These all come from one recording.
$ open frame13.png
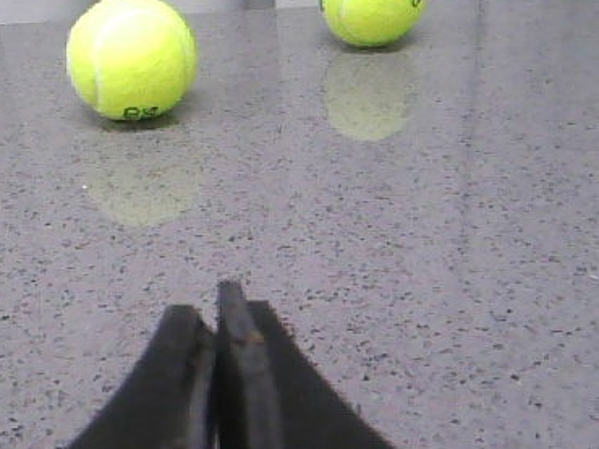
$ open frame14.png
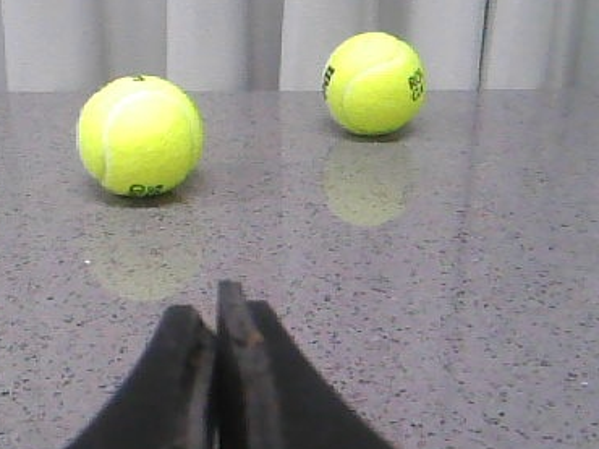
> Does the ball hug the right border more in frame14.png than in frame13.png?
Yes
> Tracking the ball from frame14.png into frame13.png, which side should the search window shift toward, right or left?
Left
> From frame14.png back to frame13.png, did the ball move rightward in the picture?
No
